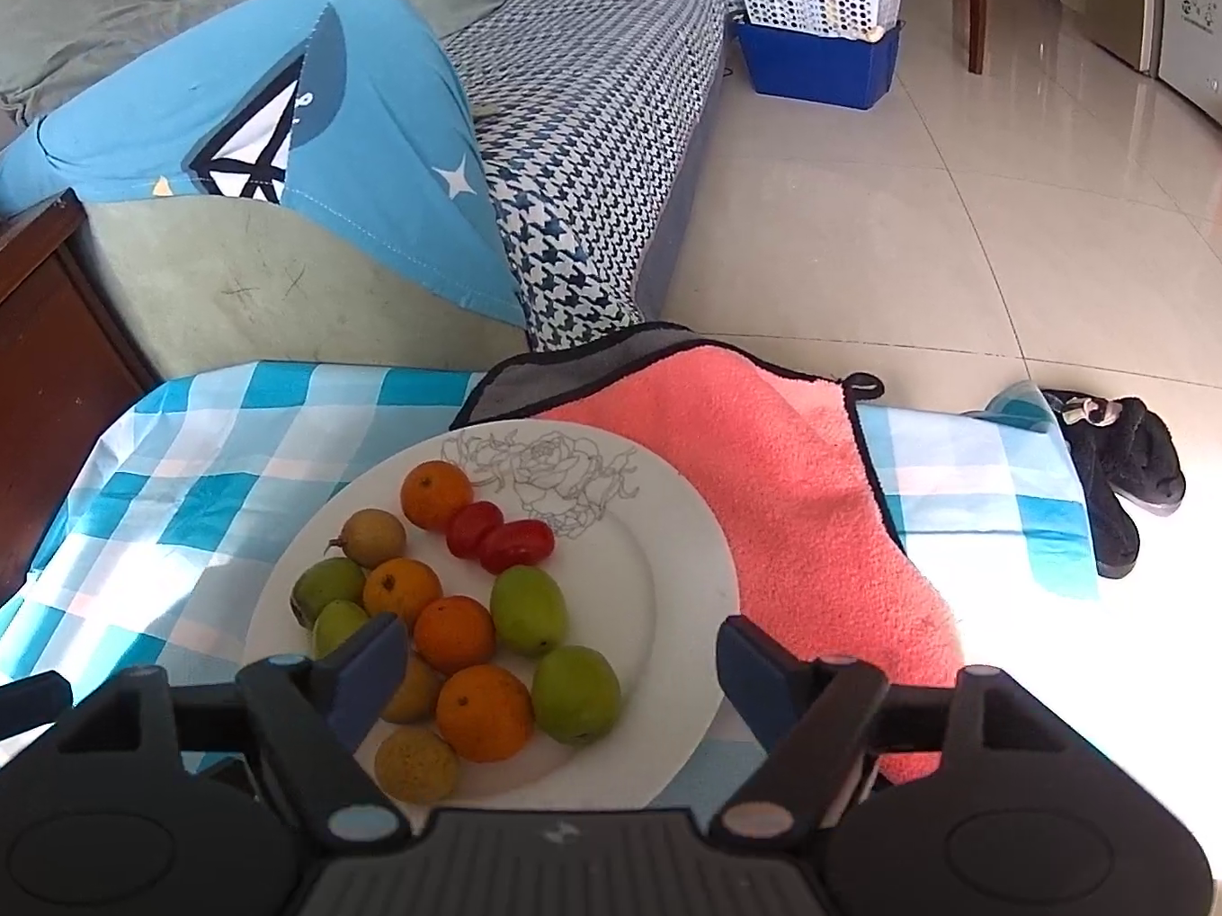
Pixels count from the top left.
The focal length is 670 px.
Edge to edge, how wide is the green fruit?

~2.9 cm

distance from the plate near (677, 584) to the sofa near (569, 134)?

~44.1 cm

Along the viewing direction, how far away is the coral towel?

~23.5 cm

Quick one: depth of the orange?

~20.3 cm

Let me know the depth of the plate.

~24.1 cm

